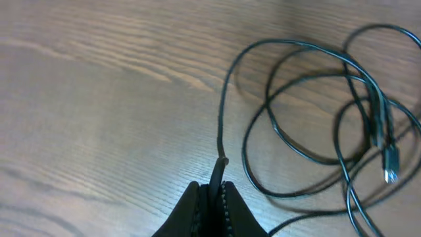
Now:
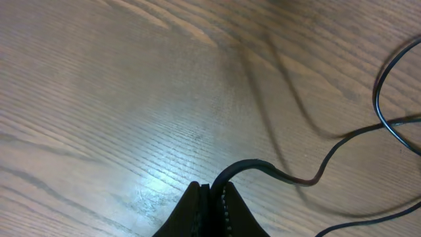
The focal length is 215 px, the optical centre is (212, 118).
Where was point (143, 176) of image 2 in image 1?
[157, 214]
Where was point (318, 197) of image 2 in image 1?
[332, 226]
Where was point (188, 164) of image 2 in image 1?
hidden
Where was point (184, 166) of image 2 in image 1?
hidden
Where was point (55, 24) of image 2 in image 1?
[83, 91]
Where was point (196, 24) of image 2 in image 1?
[193, 75]
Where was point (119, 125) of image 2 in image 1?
[135, 168]
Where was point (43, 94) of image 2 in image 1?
[74, 147]
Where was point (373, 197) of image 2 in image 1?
[396, 224]
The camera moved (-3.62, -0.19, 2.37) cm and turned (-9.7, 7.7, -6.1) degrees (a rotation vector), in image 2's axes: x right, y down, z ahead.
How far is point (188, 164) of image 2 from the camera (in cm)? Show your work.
In image 1: hidden, so can't triangulate
Depth by eye ≈ 26.5 cm
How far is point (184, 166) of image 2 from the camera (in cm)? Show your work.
In image 1: hidden, so can't triangulate
Depth by eye ≈ 26.5 cm
